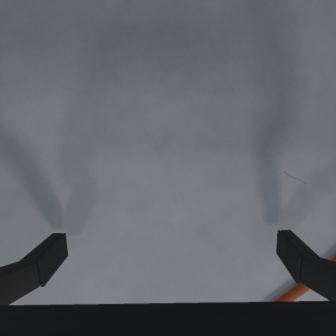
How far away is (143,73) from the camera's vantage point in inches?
4.98

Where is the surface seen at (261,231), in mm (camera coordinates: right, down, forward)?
(52, 35, 142)

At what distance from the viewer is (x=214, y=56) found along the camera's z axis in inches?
4.85

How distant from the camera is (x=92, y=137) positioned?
135 millimetres

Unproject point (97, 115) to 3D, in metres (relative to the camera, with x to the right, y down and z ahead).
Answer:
(-0.035, -0.026, 0.132)

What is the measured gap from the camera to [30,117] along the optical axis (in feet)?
0.439

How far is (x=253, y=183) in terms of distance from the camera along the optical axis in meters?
0.136

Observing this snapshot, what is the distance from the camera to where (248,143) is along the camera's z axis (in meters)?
0.132

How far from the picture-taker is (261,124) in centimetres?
12.9

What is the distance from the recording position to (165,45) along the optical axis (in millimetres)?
123

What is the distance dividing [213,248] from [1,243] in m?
0.118

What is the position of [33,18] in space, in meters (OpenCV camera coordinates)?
(-0.061, -0.068, 0.123)

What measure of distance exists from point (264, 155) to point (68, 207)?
0.351 feet

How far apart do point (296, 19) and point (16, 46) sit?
0.130m

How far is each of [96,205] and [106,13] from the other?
94mm

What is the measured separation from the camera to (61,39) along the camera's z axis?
0.125 m

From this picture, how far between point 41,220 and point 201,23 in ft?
0.424

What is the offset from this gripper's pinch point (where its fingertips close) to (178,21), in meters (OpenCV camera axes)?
(0.003, -0.106, -0.016)

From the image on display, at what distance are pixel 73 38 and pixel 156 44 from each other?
0.039 m
